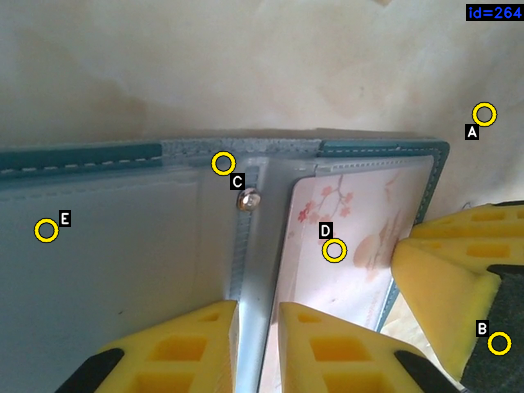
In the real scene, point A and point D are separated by 3.1 in, point to point.
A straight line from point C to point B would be 3.2 in long.
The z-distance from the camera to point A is 4.7 in.
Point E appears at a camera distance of 2.4 in.
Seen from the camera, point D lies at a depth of 4.0 in.
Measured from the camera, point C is 2.9 in away.
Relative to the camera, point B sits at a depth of 3.2 in.
